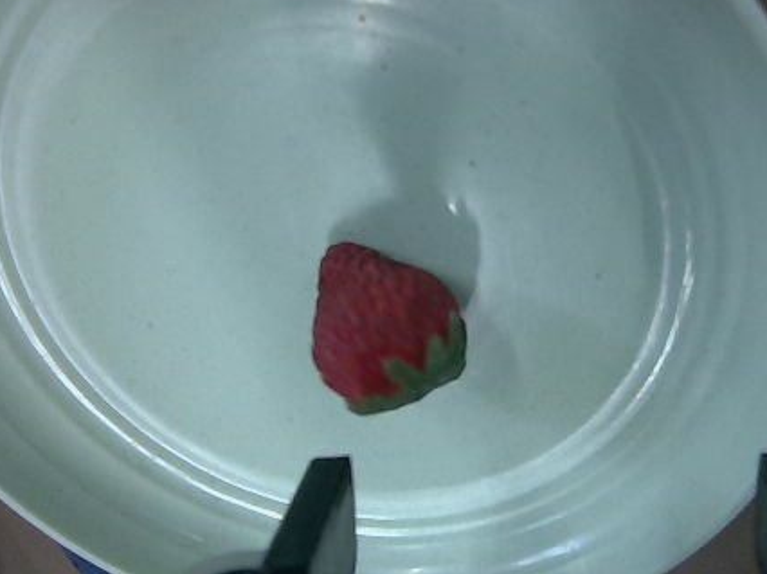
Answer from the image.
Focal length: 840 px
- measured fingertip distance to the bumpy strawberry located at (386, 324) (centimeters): 4.7
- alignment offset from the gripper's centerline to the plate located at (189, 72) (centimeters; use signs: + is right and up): [-7.1, 7.7]
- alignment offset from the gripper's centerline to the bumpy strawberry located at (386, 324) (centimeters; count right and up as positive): [-3.4, 2.7]
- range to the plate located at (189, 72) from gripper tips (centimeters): 10.7
